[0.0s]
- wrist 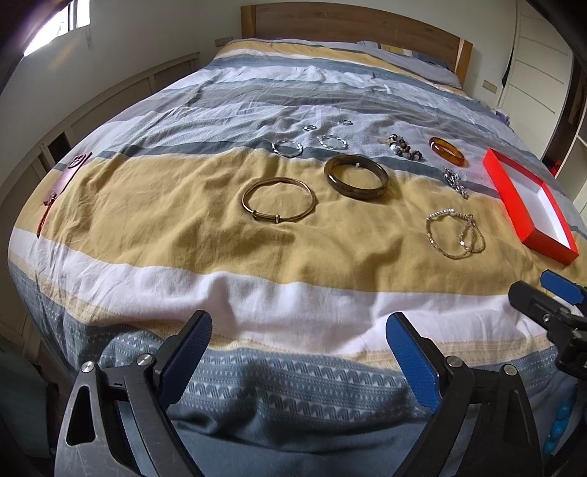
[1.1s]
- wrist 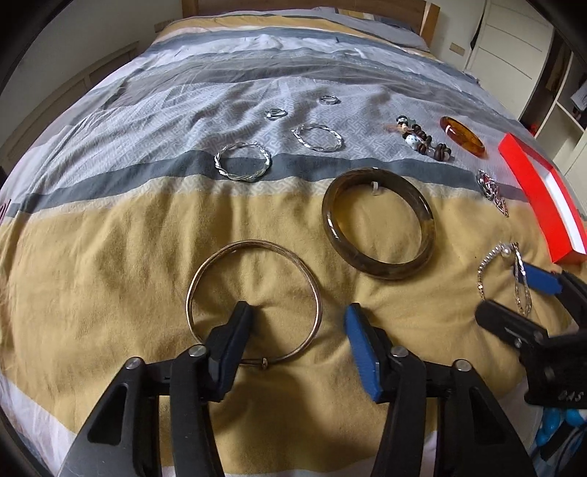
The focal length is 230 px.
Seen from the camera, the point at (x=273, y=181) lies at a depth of 14.2 cm.
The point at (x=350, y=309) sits 10.0 cm from the camera.
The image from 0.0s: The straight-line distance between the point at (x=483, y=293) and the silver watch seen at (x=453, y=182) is 17.8 cm.
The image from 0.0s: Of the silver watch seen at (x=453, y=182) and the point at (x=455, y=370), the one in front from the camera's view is the point at (x=455, y=370).
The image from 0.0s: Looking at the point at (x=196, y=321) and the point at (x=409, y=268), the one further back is the point at (x=409, y=268).
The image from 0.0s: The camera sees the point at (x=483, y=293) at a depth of 15.8 cm.
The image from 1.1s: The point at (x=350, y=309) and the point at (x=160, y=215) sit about 12.3 cm from each other.
